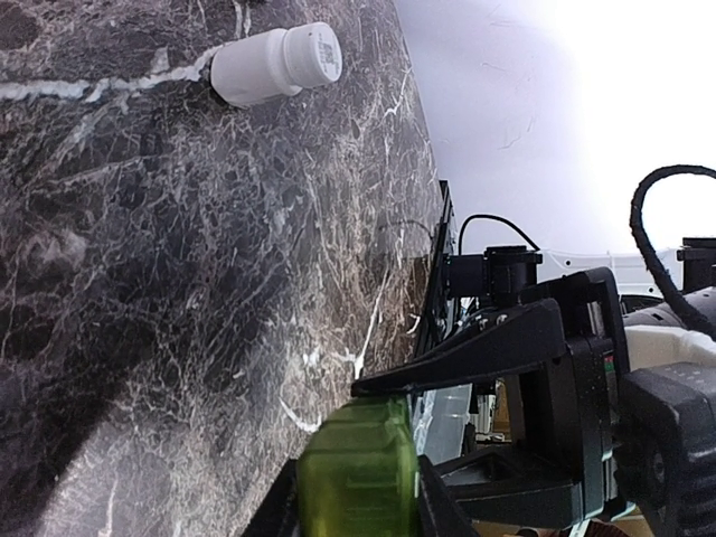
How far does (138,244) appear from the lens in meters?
0.112

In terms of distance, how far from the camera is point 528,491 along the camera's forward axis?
108 mm

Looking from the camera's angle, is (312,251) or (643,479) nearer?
(643,479)

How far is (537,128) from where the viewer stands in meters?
0.563

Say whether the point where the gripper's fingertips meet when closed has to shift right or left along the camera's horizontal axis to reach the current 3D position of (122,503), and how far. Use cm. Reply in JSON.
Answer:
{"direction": "left", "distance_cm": 7.5}

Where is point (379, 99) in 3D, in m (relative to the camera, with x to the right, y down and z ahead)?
(0.030, -0.165, 0.346)

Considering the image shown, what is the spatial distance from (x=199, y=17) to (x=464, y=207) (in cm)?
63.3

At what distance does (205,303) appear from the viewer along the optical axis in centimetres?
13.9

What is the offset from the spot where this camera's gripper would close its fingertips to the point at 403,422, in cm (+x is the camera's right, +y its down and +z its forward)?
(1.2, -1.5, 0.0)

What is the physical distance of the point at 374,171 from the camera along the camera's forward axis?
0.321 m

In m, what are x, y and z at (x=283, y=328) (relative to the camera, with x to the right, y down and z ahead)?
(-0.032, 0.029, 0.188)

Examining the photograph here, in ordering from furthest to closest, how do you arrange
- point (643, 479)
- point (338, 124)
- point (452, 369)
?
1. point (338, 124)
2. point (452, 369)
3. point (643, 479)

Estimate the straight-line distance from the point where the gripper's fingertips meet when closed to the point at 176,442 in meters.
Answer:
0.070

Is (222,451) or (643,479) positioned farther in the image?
(222,451)

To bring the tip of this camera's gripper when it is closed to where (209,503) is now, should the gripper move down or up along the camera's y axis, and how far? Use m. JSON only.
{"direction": "down", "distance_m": 0.041}

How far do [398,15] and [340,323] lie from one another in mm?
499

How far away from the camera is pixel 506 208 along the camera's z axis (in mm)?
675

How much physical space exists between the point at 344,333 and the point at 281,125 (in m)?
0.137

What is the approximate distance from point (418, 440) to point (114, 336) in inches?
15.38

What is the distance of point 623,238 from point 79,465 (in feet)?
2.790

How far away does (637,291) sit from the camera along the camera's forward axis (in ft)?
1.209

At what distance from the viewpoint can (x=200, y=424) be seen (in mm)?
132

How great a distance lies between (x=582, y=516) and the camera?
0.102m

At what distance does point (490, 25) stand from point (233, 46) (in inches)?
20.29

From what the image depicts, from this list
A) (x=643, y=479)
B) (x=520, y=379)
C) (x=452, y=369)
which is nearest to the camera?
(x=643, y=479)

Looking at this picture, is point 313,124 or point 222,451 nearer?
point 222,451

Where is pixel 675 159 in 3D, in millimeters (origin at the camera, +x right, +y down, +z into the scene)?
(600, -203, 506)
